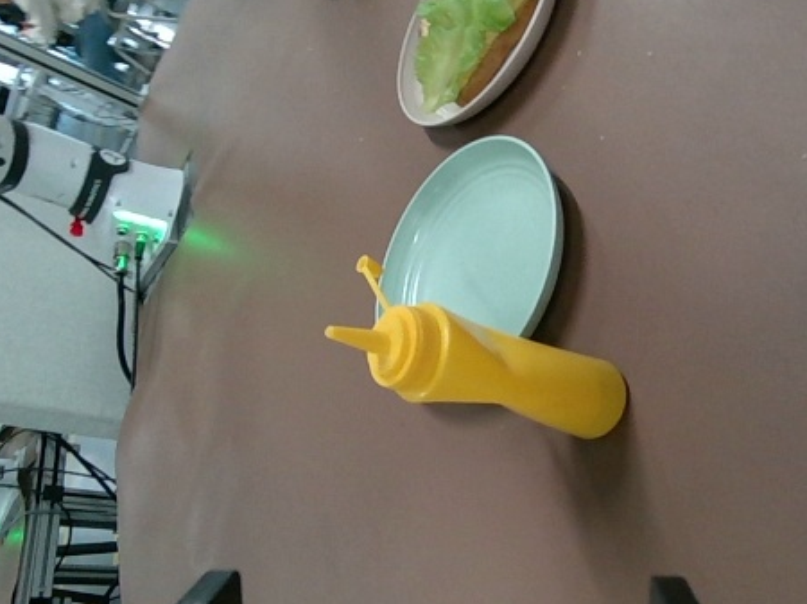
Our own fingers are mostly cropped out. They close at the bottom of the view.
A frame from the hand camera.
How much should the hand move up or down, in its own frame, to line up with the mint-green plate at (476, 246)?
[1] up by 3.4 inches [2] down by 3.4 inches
1
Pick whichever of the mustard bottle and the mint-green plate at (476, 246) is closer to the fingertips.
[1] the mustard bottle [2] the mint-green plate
1
